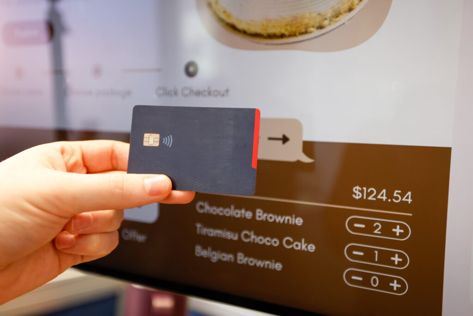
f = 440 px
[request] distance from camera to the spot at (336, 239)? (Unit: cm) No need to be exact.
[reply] approx. 36 centimeters
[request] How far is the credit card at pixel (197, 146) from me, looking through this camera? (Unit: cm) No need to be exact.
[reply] approx. 29 centimeters
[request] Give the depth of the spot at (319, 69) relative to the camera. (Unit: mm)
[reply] approx. 351 millimeters
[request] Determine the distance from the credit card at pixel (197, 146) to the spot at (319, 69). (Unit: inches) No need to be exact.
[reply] approx. 5 inches
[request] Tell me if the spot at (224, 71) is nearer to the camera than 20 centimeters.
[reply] nope
